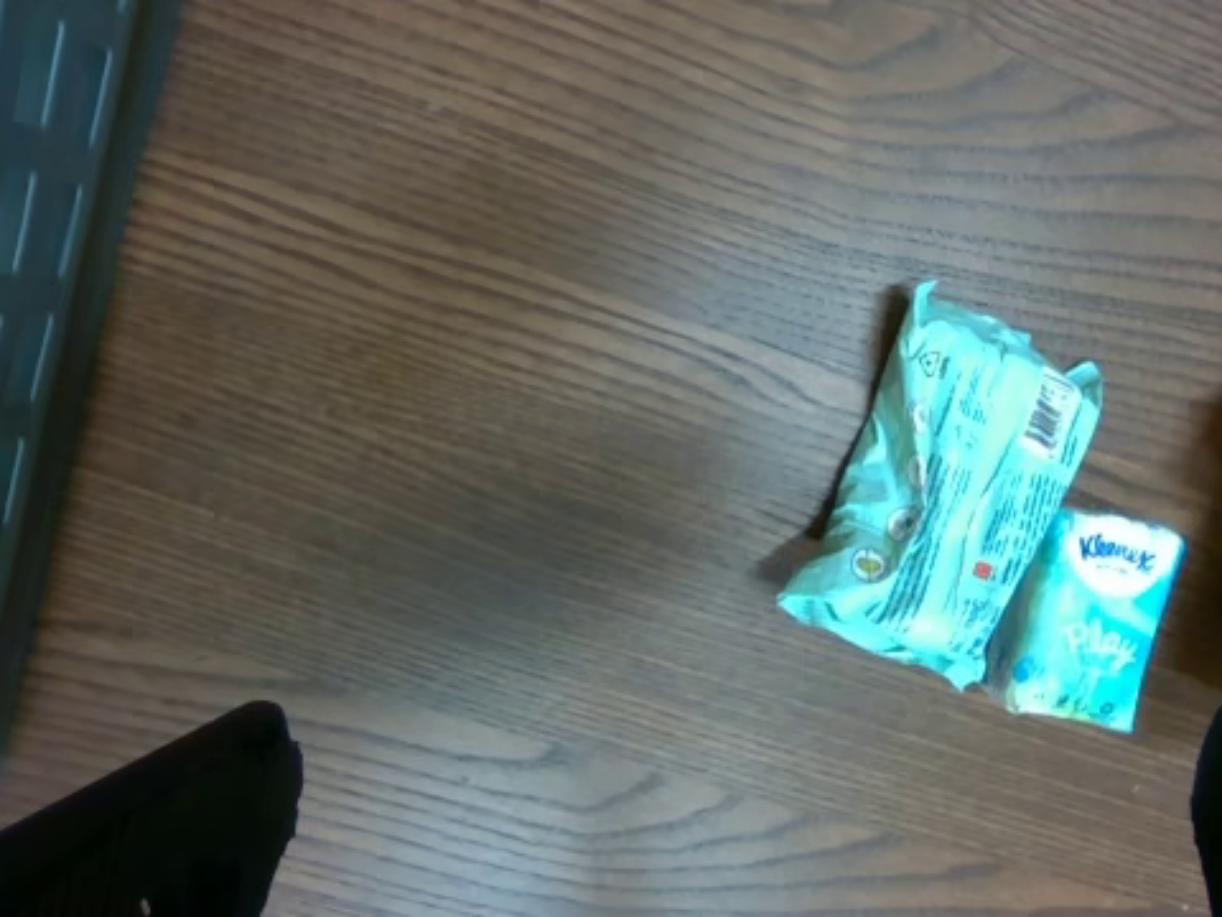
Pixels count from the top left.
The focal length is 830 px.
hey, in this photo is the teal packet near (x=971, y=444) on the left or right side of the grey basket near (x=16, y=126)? right
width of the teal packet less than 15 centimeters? yes
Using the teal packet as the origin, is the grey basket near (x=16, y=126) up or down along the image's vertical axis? up
